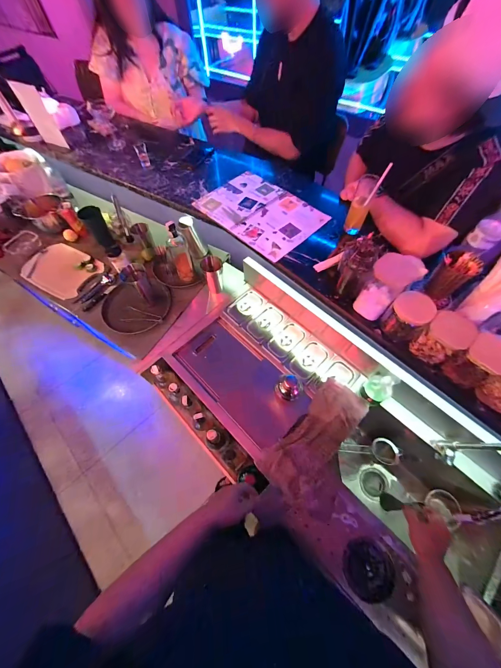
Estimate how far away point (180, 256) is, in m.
0.979
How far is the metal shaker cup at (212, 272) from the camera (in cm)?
104.2
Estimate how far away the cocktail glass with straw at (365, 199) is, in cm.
77.3
